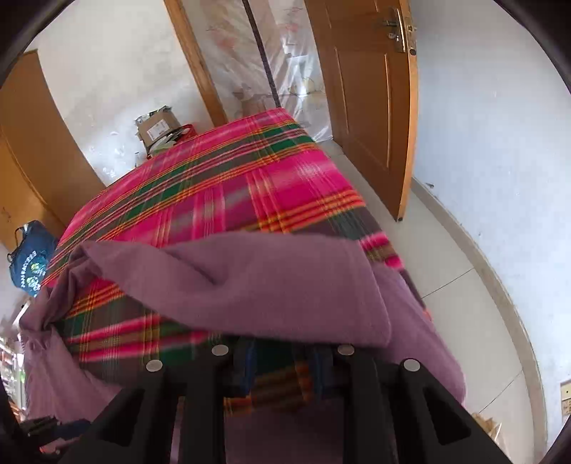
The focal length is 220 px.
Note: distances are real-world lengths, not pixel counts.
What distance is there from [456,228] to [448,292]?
328mm

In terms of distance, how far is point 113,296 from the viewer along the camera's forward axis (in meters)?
0.203

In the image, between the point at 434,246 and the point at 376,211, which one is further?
the point at 376,211

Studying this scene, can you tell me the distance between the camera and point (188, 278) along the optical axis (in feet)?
0.520

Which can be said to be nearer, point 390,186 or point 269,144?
point 269,144

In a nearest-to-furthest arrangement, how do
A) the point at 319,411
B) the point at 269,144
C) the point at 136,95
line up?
the point at 319,411, the point at 269,144, the point at 136,95

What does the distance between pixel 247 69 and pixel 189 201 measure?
1.419 metres

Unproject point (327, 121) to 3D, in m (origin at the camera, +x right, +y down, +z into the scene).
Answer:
(0.352, -1.034, 1.517)

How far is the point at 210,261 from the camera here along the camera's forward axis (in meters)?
0.161

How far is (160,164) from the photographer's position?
414 mm

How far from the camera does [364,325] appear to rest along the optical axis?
0.325 feet

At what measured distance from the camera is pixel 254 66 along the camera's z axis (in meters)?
1.085

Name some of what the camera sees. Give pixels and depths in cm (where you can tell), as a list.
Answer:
- cardboard box (159,127): 92.3 cm
- blue bag (30,257)
- open wooden door (368,100): 80.5 cm
- tiled floor (464,286): 70.5 cm

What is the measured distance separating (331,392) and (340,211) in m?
0.162

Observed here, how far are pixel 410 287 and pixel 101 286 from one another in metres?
0.350

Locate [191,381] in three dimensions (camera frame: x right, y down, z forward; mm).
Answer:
(-31, 44, 60)

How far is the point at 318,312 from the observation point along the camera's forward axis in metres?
0.108

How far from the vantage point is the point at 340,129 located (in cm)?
133.9
